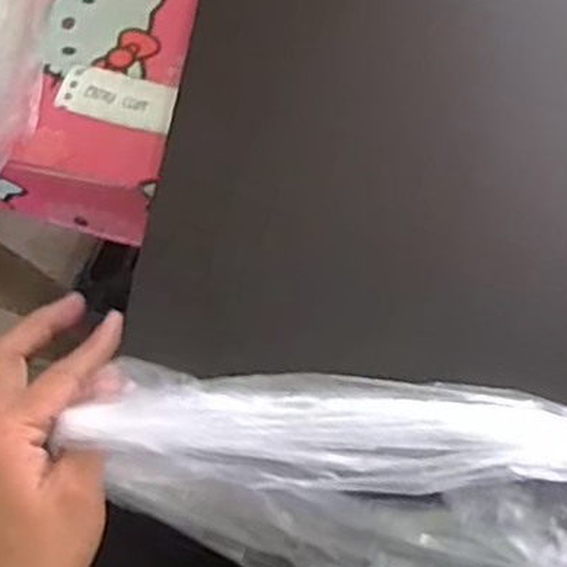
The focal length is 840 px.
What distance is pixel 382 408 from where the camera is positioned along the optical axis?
1.056 feet

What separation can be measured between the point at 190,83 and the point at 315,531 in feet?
0.78

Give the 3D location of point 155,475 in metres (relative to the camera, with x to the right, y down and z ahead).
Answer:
(-0.056, 0.084, 0.369)

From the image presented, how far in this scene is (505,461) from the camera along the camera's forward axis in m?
0.30

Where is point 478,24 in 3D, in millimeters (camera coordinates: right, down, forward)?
(108, -143, 460)

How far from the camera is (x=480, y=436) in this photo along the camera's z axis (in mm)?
310

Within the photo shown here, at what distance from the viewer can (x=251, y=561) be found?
1.249 feet

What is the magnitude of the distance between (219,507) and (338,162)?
186 millimetres

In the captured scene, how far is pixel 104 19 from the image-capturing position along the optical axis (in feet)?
1.66

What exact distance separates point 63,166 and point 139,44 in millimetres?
90

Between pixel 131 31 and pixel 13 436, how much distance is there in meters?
0.27

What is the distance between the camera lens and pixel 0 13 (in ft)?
1.52

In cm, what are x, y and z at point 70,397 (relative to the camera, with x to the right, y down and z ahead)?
(-8.8, 4.7, 35.0)

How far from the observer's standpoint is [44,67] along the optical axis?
19.04 inches

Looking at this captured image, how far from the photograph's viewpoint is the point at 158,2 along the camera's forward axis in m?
0.51

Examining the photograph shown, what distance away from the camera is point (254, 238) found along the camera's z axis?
0.43 metres
